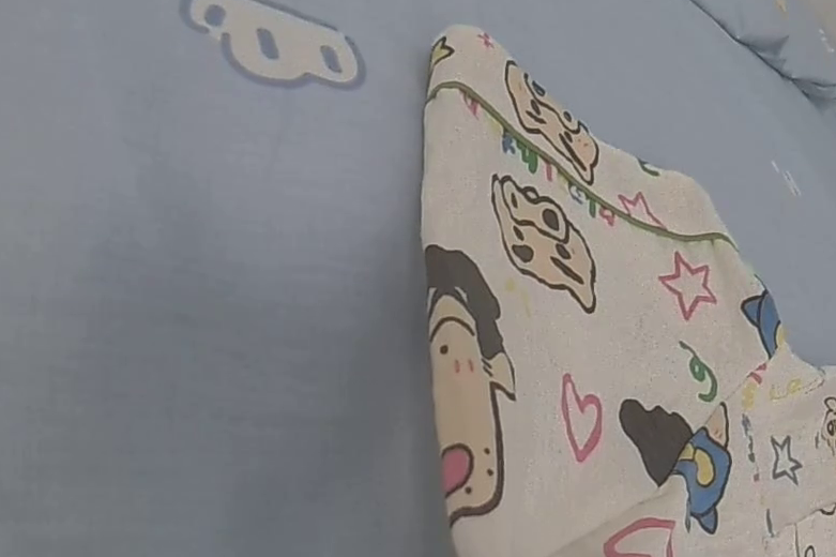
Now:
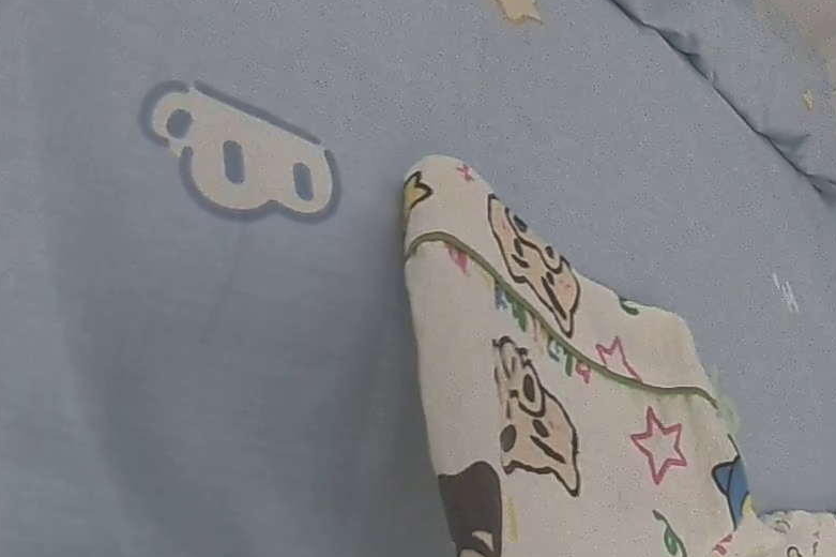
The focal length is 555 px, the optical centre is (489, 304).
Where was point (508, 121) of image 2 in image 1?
[501, 18]
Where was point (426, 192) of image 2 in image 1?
[449, 52]
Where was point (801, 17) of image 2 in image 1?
out of view
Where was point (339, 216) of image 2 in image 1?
[369, 85]
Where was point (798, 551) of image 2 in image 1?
out of view
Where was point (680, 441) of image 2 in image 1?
[708, 281]
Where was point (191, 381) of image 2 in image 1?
[258, 213]
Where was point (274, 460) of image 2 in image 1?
[342, 279]
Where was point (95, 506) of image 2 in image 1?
[181, 318]
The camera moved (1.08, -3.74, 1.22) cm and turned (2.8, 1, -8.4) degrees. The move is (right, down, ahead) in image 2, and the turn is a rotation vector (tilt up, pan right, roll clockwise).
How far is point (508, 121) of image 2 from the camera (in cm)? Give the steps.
Match in image 1: (501, 18)
Lens distortion: too large to triangulate
Depth ≈ 21.9 cm
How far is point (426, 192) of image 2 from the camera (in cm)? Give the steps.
Match in image 1: (449, 52)
Lens distortion: too large to triangulate
Depth ≈ 15.2 cm
